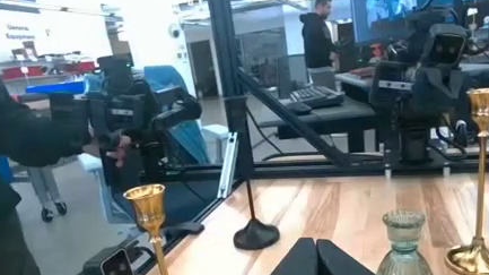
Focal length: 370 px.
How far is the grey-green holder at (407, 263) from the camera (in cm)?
36.2
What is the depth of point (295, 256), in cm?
8.9
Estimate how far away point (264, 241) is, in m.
0.53
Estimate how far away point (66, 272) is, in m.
2.26
